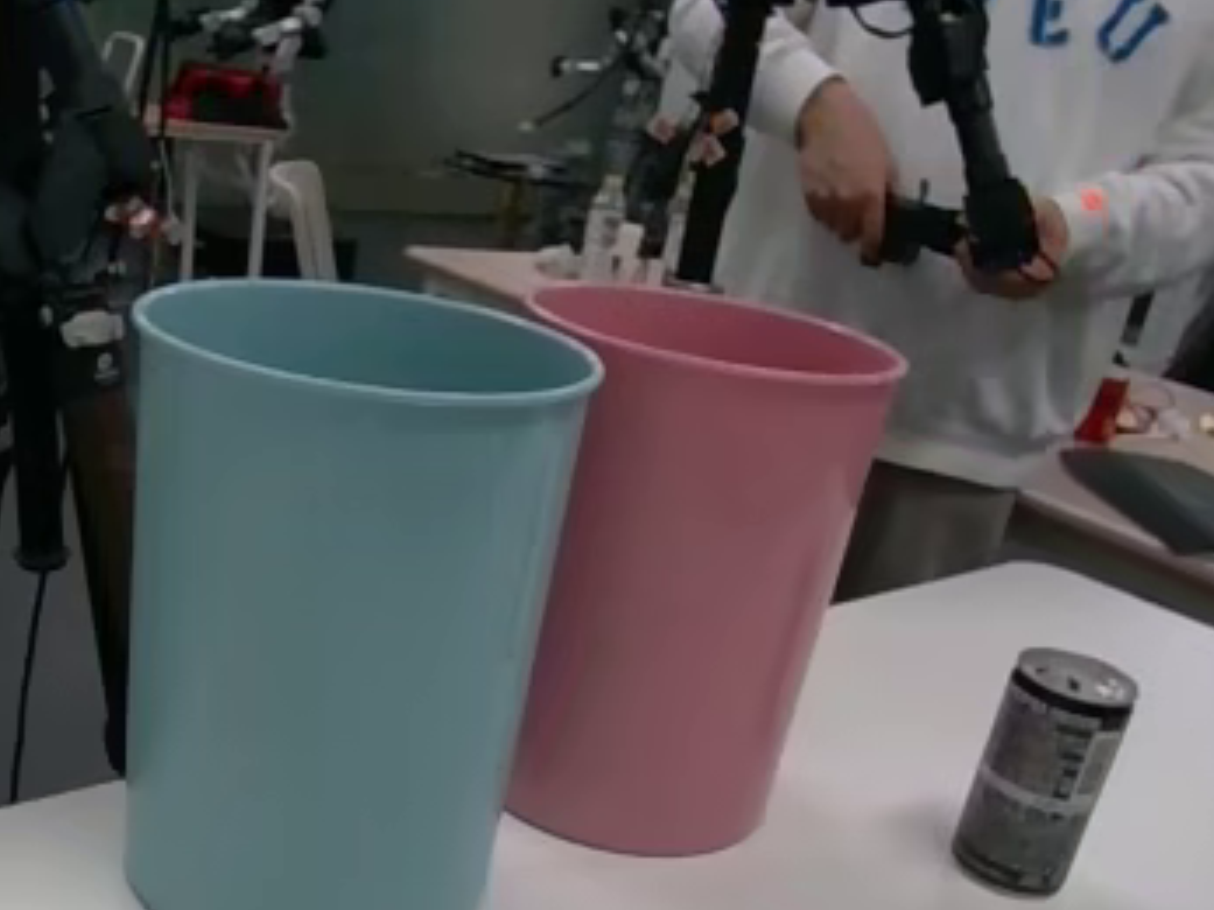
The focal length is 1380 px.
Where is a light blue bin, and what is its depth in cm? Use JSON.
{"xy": [341, 561], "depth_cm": 39.7}
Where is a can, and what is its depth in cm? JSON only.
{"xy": [1058, 740], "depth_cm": 56.9}
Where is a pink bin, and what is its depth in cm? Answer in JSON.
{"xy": [711, 498], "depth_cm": 50.0}
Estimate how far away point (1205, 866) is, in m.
0.65
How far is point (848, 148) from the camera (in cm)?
104.3
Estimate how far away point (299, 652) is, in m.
0.41
